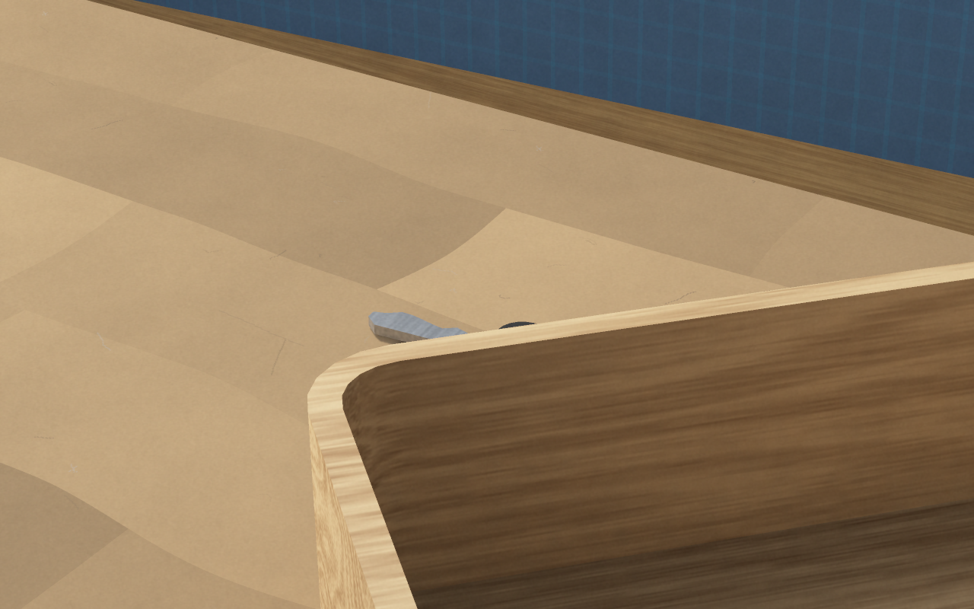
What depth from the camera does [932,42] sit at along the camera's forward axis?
102.32 inches

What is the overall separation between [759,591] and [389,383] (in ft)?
0.259

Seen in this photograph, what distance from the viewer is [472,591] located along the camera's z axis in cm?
39.0

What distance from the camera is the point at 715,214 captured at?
52.3 centimetres

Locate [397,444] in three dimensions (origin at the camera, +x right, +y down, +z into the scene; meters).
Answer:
(-0.015, 0.024, 0.374)

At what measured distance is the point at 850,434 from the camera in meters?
0.398

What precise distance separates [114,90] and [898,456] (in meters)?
0.273

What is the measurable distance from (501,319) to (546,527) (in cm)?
9.7

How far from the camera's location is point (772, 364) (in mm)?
386

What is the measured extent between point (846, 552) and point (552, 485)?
0.188 ft

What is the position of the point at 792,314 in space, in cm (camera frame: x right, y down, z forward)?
(5.4, 0.2, 38.2)

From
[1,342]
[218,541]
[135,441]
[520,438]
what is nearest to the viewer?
[520,438]

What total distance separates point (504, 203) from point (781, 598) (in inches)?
6.65

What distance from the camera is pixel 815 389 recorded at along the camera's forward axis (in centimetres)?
39.1

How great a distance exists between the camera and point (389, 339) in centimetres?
47.3

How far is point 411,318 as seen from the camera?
0.475 meters

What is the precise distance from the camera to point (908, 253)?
505 millimetres

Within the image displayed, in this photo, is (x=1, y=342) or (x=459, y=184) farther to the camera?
(x=459, y=184)

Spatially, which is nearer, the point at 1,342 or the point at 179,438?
the point at 179,438

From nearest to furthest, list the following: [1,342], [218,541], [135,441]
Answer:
[218,541] < [135,441] < [1,342]

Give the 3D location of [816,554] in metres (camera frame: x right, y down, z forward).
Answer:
(0.061, 0.046, 0.398)

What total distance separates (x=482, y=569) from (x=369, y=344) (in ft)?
0.304
